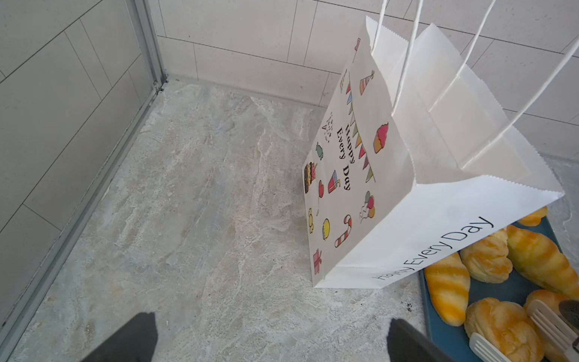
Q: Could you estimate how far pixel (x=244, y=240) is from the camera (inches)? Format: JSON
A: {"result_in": 16.1}
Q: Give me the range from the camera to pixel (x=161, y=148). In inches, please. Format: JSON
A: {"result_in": 18.6}
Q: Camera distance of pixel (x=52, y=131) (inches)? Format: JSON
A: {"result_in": 14.0}
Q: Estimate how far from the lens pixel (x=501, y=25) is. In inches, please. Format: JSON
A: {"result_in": 18.7}
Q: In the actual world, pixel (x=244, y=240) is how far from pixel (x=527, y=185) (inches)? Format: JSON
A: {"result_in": 13.4}
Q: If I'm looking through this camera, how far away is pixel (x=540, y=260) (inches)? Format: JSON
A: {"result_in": 17.7}
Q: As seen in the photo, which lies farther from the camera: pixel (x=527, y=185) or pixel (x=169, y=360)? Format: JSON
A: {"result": "pixel (x=169, y=360)"}
